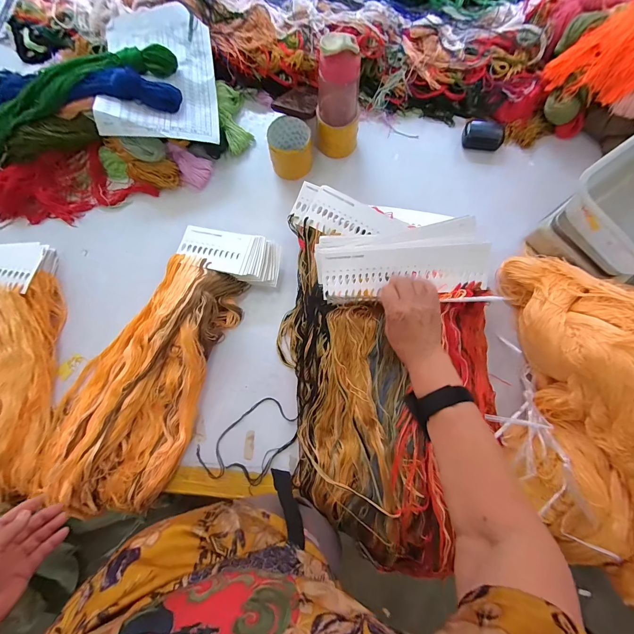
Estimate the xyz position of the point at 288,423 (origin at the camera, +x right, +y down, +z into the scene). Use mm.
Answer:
(-50, 189, 530)

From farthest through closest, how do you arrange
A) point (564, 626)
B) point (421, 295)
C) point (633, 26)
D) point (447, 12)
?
point (447, 12) > point (633, 26) > point (421, 295) > point (564, 626)

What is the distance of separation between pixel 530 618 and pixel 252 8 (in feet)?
3.16

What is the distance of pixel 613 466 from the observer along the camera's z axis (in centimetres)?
44.6

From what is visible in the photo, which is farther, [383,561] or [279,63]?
[279,63]

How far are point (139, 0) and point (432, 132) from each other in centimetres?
65.9

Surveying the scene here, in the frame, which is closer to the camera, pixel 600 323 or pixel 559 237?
pixel 600 323

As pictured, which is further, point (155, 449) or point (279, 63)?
point (279, 63)

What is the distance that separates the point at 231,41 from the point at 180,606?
863 millimetres

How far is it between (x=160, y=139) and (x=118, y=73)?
4.22 inches

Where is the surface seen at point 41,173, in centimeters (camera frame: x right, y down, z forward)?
(-54.1, -28.1, 58.8)

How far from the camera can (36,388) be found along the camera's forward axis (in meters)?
0.53

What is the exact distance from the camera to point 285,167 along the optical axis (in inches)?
22.75

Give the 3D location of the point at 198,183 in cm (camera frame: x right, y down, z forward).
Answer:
(-24.3, -27.5, 61.5)

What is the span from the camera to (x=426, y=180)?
0.62m

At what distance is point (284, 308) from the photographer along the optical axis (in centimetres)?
56.8

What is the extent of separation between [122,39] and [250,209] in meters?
0.39

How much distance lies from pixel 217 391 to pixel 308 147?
0.49 meters

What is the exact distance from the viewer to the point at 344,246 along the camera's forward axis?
510mm

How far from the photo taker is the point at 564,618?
19.4 centimetres

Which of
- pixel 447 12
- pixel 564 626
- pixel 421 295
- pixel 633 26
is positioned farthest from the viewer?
pixel 447 12

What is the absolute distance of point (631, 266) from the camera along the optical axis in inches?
18.20

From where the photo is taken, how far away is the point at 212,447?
1.729 ft
